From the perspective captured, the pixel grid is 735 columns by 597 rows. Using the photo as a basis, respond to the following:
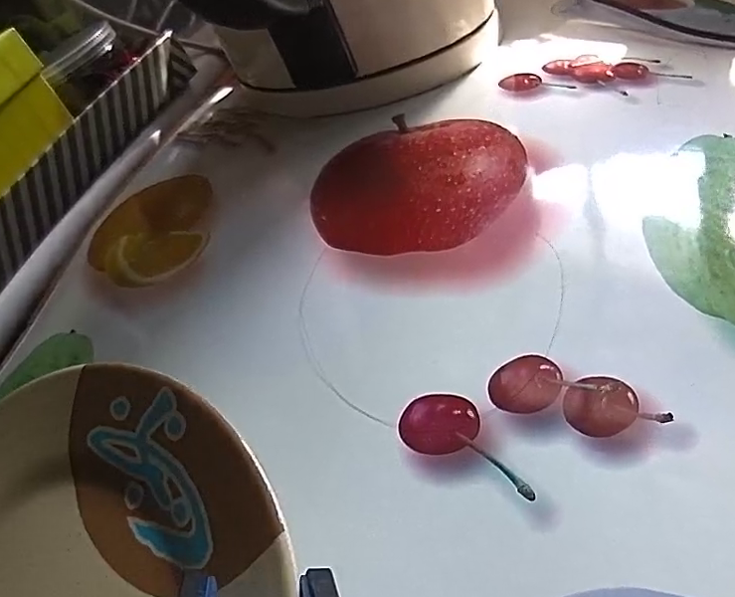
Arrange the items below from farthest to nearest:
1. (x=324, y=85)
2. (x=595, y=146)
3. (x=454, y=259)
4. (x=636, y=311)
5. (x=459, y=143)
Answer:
(x=324, y=85)
(x=459, y=143)
(x=595, y=146)
(x=454, y=259)
(x=636, y=311)

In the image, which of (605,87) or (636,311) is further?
(605,87)

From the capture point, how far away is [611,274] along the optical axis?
170 mm

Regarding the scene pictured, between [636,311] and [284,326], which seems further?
[284,326]

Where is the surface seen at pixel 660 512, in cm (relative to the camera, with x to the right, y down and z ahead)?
(6.8, 4.3, 12.1)

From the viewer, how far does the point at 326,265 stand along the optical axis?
206 mm

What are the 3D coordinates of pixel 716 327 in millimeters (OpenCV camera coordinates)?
(96, 3, 148)

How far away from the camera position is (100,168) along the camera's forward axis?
33.7 centimetres

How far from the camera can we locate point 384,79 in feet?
0.86

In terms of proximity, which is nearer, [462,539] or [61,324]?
[462,539]

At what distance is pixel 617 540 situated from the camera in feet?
0.39

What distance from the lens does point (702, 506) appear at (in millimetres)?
118

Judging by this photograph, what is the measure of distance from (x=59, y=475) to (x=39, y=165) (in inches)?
8.41

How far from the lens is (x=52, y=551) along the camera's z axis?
136 millimetres

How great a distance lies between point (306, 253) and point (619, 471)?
127mm

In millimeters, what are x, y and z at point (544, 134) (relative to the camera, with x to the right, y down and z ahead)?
(69, -64, 223)

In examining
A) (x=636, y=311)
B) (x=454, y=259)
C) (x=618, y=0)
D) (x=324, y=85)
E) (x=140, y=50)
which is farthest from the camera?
(x=140, y=50)

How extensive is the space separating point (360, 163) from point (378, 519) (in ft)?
0.49

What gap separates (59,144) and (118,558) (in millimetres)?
258

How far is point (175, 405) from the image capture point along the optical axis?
138 millimetres

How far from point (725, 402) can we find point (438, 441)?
76 mm

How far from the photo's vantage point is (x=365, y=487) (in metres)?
0.15

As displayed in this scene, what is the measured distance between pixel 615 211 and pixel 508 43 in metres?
0.14
